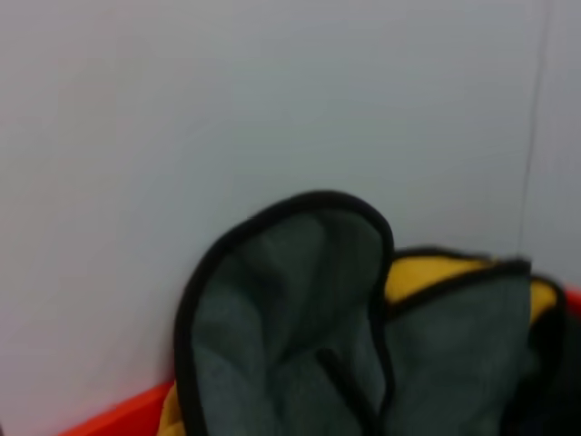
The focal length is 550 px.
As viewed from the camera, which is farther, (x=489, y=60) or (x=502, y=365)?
(x=489, y=60)

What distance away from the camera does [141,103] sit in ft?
0.810

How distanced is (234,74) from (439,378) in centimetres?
17.4

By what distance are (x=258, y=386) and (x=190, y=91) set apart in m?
0.137

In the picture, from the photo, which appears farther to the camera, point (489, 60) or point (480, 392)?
point (489, 60)

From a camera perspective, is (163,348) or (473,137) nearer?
(163,348)

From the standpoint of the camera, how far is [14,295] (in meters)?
0.239

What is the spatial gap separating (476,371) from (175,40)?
204 mm

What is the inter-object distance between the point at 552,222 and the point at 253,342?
10.73 inches

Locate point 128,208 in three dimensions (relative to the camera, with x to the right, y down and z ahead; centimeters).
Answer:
(-7.2, -0.6, 25.5)

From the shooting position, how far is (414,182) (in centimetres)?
33.6

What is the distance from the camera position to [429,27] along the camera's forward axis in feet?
1.056

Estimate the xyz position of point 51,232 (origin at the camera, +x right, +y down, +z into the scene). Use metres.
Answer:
(-0.101, 0.005, 0.240)

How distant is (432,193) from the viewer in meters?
0.345

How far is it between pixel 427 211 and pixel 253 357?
15.7 centimetres

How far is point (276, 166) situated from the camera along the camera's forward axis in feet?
0.944

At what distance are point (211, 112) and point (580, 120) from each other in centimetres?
29.7

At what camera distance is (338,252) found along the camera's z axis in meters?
0.278

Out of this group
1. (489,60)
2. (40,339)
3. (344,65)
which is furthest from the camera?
(489,60)

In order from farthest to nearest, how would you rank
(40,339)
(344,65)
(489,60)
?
1. (489,60)
2. (344,65)
3. (40,339)

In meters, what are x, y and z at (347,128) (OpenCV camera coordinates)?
(0.034, -0.051, 0.304)

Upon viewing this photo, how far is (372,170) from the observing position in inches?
12.56

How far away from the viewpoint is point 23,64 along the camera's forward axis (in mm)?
218
